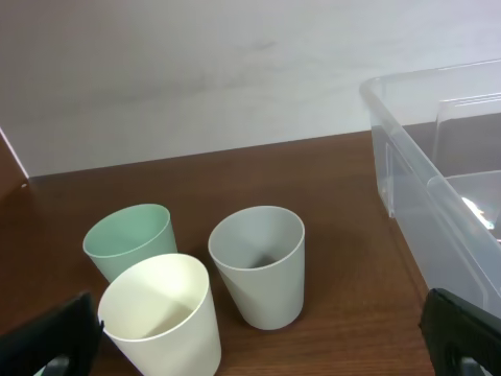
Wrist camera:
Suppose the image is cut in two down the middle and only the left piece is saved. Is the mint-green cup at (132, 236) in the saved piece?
Yes.

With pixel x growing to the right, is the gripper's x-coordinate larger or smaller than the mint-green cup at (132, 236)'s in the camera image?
Larger.

